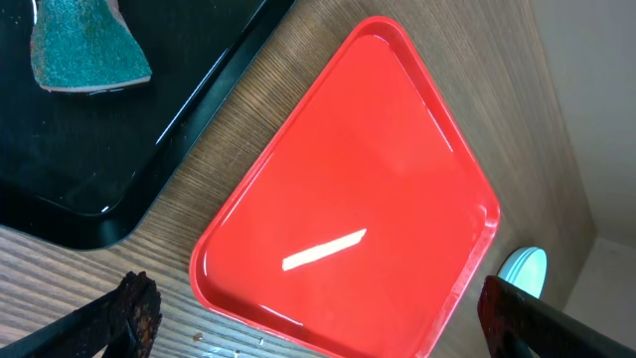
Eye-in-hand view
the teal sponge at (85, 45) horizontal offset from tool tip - 11.7 centimetres left
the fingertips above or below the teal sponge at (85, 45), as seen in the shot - below
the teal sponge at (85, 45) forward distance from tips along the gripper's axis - 10.4 centimetres
